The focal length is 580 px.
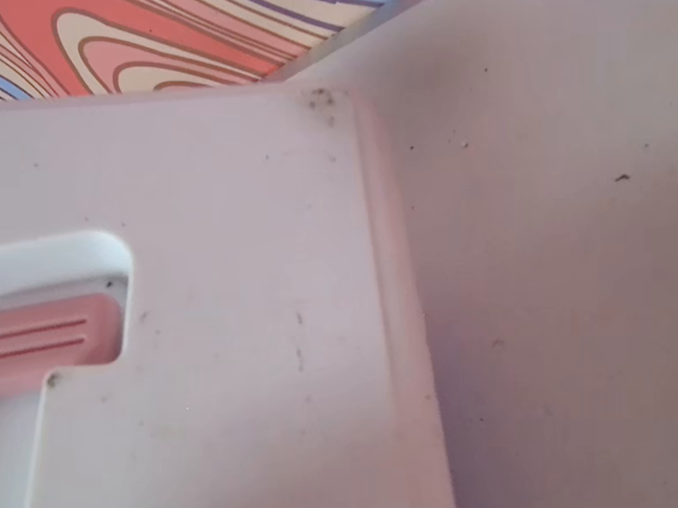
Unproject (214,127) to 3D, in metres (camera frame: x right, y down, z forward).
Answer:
(-0.028, -0.025, 0.130)

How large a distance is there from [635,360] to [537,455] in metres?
0.037

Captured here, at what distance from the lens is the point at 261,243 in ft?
0.367

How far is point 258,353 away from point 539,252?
0.146 m

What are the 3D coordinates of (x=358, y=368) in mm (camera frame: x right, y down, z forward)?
(3, 18, 96)

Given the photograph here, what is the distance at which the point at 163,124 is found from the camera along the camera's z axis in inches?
5.16

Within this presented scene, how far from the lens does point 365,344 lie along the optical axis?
0.099 metres

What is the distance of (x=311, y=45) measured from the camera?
404 mm

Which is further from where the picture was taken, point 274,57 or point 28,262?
point 274,57

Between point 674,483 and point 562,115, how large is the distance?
129mm

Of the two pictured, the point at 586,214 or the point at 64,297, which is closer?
the point at 64,297

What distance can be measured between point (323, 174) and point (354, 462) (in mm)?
57

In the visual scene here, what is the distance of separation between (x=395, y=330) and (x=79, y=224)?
66mm

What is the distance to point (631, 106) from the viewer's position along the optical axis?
226 millimetres

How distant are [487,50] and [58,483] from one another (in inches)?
9.81

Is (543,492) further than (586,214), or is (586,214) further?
(586,214)

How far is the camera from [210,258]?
0.361 ft

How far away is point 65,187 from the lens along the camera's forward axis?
4.70 inches

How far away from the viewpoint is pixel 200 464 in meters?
0.087

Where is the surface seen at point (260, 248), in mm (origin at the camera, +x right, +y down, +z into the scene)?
(-16, -1, 111)

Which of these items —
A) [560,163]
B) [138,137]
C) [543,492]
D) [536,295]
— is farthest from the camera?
[560,163]

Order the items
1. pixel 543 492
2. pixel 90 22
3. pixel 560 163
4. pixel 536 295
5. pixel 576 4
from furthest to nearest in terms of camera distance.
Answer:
pixel 90 22 → pixel 576 4 → pixel 560 163 → pixel 536 295 → pixel 543 492

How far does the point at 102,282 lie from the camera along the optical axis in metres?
0.114
